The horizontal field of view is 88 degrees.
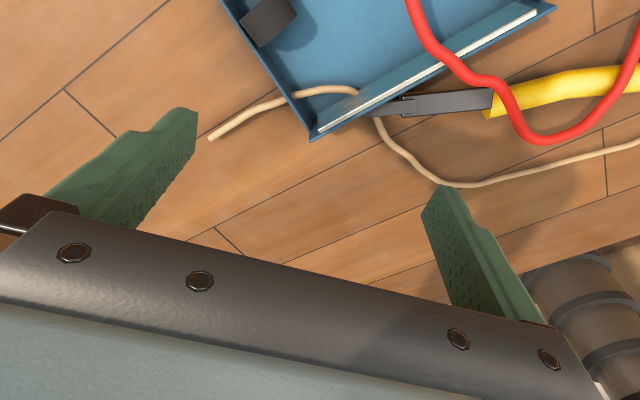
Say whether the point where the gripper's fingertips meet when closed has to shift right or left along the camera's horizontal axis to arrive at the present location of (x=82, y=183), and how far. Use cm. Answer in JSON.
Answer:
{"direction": "left", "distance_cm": 6.1}

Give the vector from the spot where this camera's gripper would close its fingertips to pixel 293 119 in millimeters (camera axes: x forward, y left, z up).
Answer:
(137, 23, 56)

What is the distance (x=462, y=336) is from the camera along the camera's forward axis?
0.066m

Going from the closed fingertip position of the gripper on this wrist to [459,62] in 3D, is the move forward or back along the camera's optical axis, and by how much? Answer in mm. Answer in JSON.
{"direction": "forward", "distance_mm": 63}

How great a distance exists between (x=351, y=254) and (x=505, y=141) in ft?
0.657

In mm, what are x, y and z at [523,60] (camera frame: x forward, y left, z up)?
(260, -160, 109)

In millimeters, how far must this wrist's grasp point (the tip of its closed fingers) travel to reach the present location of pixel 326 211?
204

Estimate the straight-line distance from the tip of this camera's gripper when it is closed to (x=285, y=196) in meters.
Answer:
0.193

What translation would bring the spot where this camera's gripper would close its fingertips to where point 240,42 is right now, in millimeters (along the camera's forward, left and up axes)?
(99, 60, 104)

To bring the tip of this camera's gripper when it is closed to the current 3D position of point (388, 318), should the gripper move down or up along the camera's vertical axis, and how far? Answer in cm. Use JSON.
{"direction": "down", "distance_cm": 3.8}

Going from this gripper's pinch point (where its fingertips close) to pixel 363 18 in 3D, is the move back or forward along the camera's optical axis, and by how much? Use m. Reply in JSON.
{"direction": "forward", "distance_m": 0.085}

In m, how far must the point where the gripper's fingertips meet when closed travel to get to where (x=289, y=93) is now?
0.128

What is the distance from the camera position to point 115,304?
5.0 cm

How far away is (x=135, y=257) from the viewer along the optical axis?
0.058 m

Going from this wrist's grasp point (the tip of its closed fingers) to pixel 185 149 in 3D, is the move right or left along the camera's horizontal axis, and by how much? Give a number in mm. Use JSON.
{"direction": "left", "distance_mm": 54}

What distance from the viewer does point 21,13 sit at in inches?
9.36

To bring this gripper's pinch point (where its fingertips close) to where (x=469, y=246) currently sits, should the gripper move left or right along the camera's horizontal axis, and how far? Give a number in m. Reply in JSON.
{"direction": "right", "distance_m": 0.054}

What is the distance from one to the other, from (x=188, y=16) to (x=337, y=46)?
0.110 meters

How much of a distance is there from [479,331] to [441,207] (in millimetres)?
82

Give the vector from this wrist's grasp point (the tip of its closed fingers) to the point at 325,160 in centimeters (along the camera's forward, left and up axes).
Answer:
(16.3, -0.6, 2.3)
